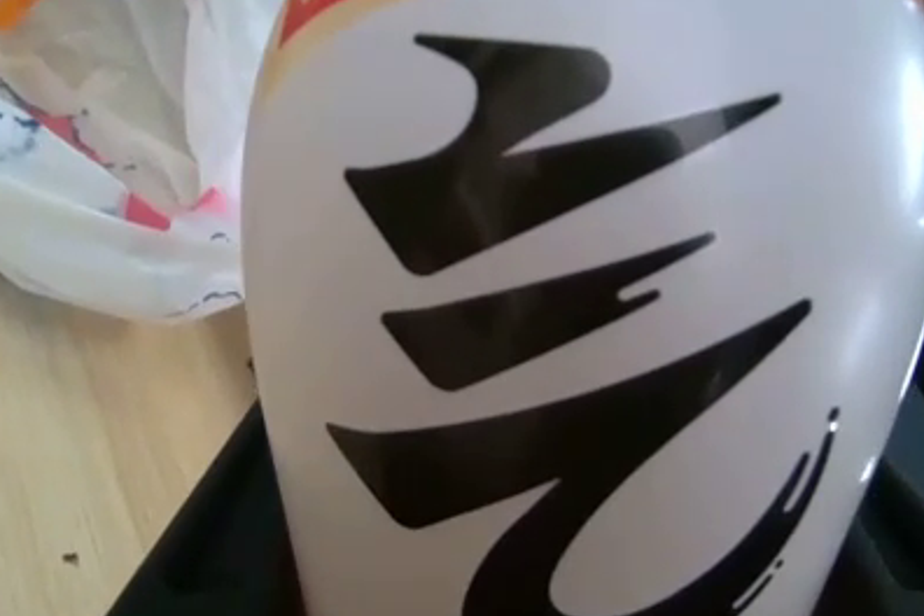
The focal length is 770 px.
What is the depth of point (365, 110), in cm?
6.0
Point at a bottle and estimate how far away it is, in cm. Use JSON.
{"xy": [598, 180], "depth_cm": 5.8}
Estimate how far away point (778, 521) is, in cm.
7.1
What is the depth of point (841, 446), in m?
0.071
